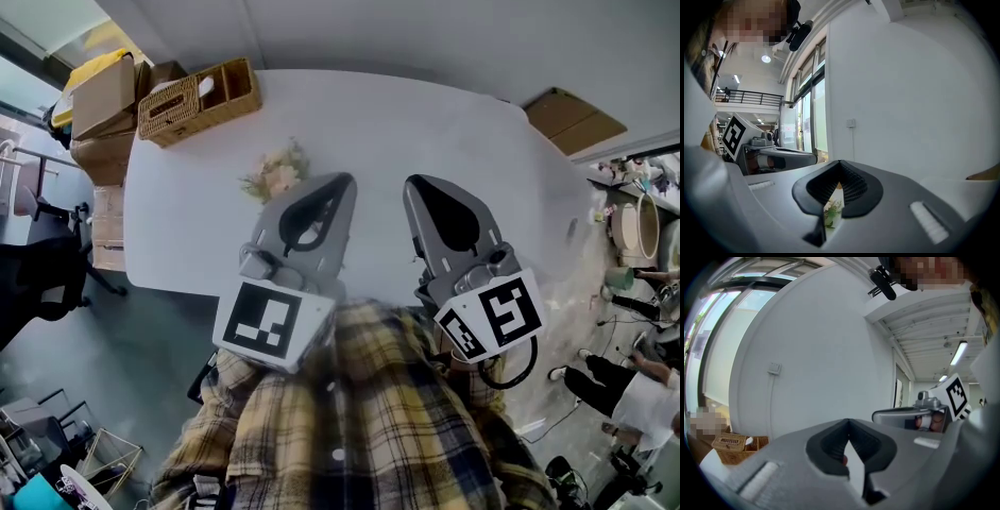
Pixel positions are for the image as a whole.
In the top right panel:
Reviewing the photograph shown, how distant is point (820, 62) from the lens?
6.333ft

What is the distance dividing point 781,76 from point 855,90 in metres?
6.00

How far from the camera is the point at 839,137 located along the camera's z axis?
0.88 meters

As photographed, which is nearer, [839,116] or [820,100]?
[839,116]

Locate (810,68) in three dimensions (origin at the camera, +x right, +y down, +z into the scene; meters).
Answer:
(-1.226, -2.273, 2.537)

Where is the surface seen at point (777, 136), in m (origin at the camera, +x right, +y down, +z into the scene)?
(-3.743, 0.752, 3.605)

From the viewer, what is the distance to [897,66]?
456 mm

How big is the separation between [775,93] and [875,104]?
6.57 metres

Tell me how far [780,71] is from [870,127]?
6.92m

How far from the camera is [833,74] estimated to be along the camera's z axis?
974 millimetres

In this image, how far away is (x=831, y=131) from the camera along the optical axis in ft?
3.20

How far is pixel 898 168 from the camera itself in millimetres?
463

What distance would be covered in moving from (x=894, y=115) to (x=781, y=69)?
704.4cm

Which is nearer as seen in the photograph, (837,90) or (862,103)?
(862,103)

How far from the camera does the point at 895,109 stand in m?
0.51

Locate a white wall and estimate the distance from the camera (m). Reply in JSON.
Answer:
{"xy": [906, 99], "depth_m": 0.445}

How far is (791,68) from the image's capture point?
3.37 m

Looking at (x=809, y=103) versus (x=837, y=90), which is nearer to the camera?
(x=837, y=90)
